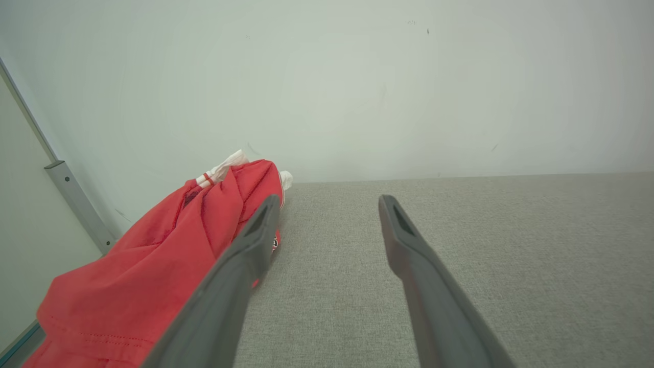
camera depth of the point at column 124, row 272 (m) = 0.18
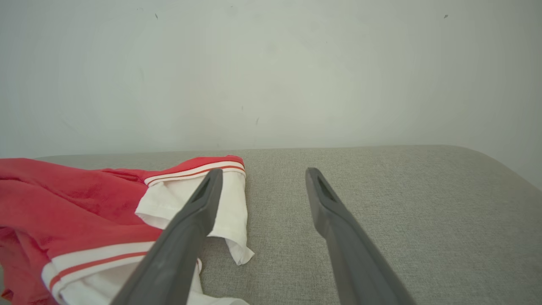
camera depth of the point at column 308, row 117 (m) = 0.49
